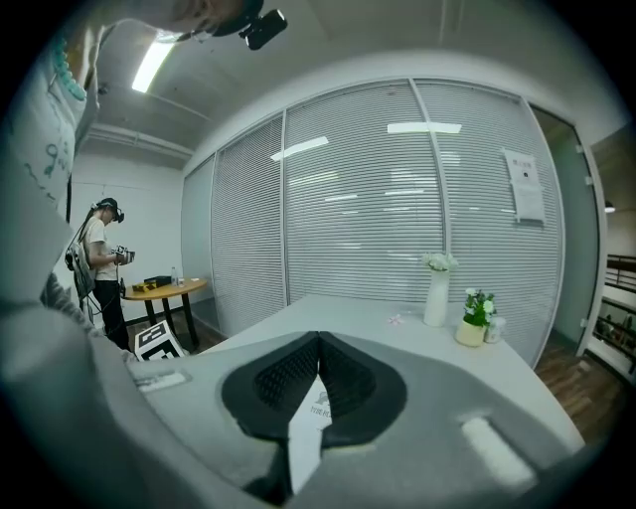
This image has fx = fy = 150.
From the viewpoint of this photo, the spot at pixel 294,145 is 3.5 ft away.
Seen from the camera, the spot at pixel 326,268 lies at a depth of 3.4 ft.
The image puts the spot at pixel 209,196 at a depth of 5.2 ft.
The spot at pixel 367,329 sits 1.9 ft from the camera.
